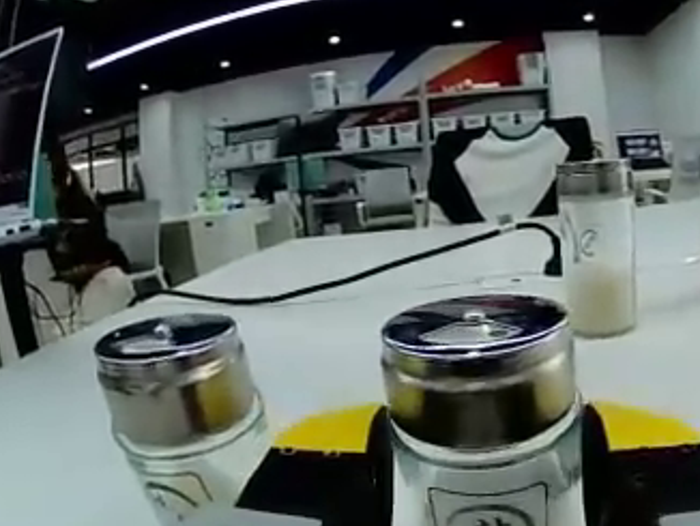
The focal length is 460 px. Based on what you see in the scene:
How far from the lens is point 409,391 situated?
91 millimetres

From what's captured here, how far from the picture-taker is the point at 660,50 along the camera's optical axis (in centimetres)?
382.4

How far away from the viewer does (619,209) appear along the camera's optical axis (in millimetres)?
254

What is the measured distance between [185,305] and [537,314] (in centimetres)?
51.1

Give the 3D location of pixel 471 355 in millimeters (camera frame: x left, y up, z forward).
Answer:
(-22, -18, 83)

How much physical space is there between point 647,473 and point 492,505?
33mm

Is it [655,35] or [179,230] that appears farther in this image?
[655,35]

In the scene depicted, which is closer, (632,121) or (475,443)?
(475,443)

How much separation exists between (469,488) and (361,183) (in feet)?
16.97

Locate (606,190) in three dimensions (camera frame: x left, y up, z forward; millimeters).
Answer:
(-162, 46, 252)

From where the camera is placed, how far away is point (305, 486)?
0.265ft

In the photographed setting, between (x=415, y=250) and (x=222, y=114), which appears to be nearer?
(x=415, y=250)

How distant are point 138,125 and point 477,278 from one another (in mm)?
6361

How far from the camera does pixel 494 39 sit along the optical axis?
4665mm

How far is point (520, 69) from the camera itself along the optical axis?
4.51 m

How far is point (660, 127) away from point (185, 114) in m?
6.08

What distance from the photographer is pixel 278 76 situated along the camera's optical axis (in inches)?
214.35

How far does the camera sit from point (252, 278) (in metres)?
0.69

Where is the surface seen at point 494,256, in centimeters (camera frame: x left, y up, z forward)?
(-20.4, 0.8, 61.5)

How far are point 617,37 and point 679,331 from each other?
5598mm

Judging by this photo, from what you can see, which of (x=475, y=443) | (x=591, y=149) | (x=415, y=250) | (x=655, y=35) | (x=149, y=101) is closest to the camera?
(x=475, y=443)

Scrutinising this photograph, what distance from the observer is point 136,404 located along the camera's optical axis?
104mm

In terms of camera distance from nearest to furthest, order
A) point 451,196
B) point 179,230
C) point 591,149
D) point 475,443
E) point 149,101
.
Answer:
point 475,443 → point 591,149 → point 451,196 → point 179,230 → point 149,101
